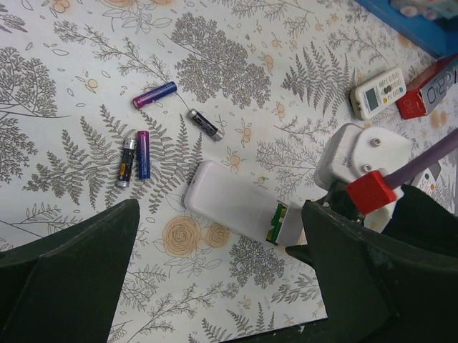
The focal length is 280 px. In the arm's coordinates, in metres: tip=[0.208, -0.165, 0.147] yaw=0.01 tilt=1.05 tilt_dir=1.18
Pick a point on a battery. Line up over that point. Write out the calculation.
Battery: pixel (129, 143)
Going straight down, the gripper lands at: (143, 199)
Gap right in the picture: about -0.017 m
Gap up in the picture: about 0.049 m
Picture right, in the arm's axes = (cos(yaw), sin(yaw)) = (cos(0.01), sin(0.01)) = (1.000, 0.010)
Picture up, in the arm's axes = (-sin(yaw), cos(yaw)) = (-0.010, 1.000)
Move = gap right * picture right + gap up * picture up = -0.017 * (1.000, 0.010) + 0.049 * (-0.010, 1.000) = (-0.017, 0.049) m
New position = tip + move = (0.208, -0.165) + (-0.017, 0.049) = (0.191, -0.116) m
Distance to move = sqrt((-0.017)^2 + 0.049^2) = 0.052 m
Lined up before moving (within 0.02 m)? 0.052 >= 0.02, so no
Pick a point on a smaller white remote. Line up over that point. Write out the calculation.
Smaller white remote: pixel (379, 92)
Going straight down, the gripper lands at: (143, 199)
Gap right in the picture: about 0.341 m
Gap up in the picture: about 0.154 m
Picture right, in the arm's axes = (cos(yaw), sin(yaw)) = (cos(0.01), sin(0.01)) = (1.000, 0.010)
Picture up, in the arm's axes = (-sin(yaw), cos(yaw)) = (-0.010, 1.000)
Move = gap right * picture right + gap up * picture up = 0.341 * (1.000, 0.010) + 0.154 * (-0.010, 1.000) = (0.339, 0.157) m
New position = tip + move = (0.208, -0.165) + (0.339, 0.157) = (0.547, -0.008) m
Distance to move = sqrt(0.339^2 + 0.157^2) = 0.374 m
Lined up before moving (within 0.02 m)? 0.374 >= 0.02, so no
